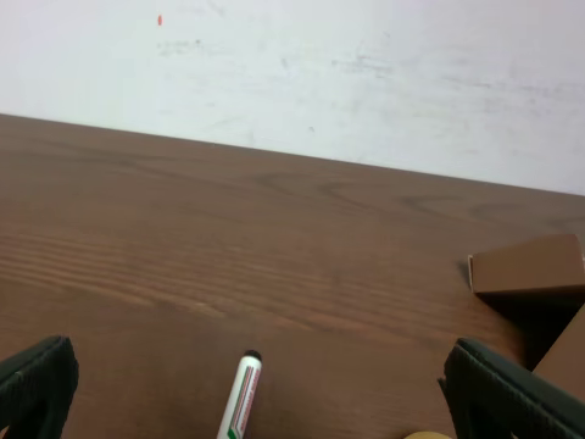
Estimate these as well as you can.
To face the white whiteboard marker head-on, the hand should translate zero centimetres to the left and fourteen centimetres down.
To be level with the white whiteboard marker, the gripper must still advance twelve centimetres.
